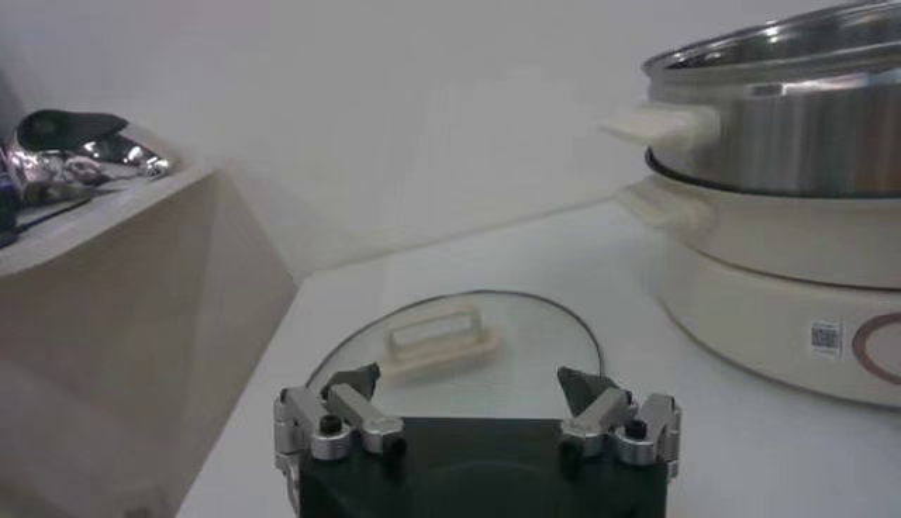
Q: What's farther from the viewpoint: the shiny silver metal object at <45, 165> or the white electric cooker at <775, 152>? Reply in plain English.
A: The shiny silver metal object is further.
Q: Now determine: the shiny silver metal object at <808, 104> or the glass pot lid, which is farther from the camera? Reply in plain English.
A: The more distant is the glass pot lid.
